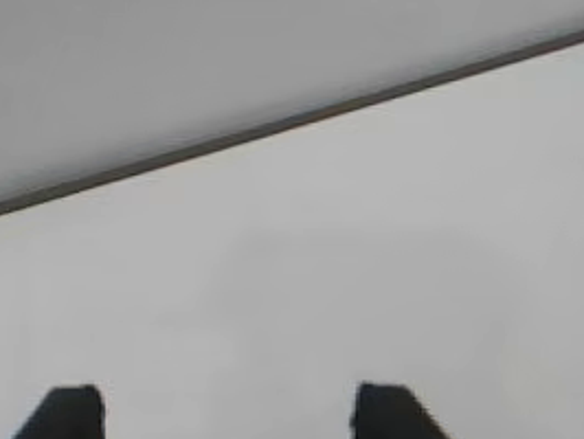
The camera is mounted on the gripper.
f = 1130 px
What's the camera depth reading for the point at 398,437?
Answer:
The point at 398,437 has a depth from the camera of 0.108 m.
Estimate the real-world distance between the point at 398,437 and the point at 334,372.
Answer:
Measured point to point, the point at 398,437 and the point at 334,372 are 0.215 m apart.
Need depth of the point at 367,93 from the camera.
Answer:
From the lens, the point at 367,93 is about 0.369 m away.
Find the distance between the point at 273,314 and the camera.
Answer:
The z-distance from the camera to the point at 273,314 is 0.322 m.
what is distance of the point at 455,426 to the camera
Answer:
From the viewpoint of this photo, the point at 455,426 is 0.328 m away.
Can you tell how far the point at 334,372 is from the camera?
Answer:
The point at 334,372 has a depth from the camera of 0.322 m.
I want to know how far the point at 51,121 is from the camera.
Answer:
The point at 51,121 has a depth from the camera of 0.291 m.
